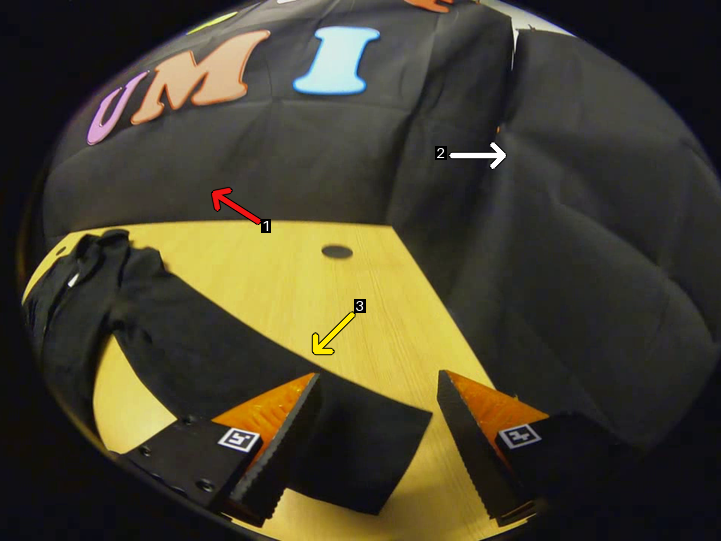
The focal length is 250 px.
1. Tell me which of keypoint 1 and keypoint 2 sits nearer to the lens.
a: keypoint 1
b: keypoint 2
a
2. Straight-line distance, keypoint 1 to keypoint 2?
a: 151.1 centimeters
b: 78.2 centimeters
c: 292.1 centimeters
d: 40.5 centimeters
b
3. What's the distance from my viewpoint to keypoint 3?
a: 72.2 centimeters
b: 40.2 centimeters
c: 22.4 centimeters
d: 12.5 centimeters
c
